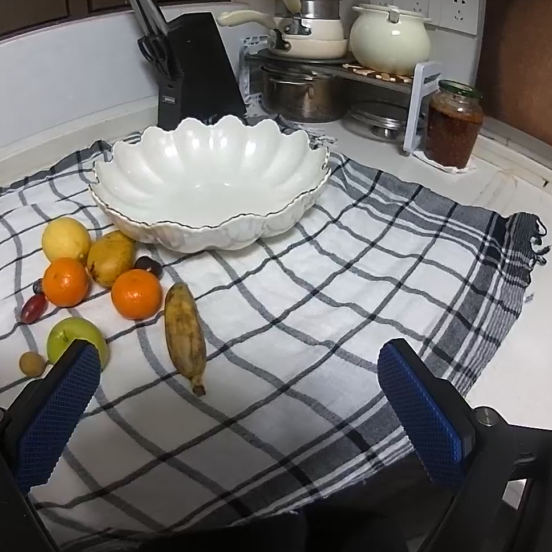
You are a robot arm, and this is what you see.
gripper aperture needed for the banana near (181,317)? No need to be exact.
3 cm.
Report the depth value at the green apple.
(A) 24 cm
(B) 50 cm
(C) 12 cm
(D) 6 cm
A
